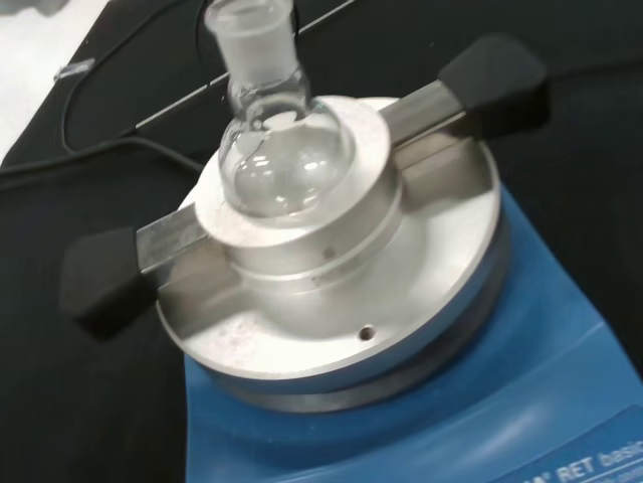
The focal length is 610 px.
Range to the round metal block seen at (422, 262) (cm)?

22.4 cm

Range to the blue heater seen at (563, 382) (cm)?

21.3 cm

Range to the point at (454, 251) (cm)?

22.1 cm

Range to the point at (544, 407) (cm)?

21.0 cm

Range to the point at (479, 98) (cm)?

22.7 cm

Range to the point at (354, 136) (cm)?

22.9 cm

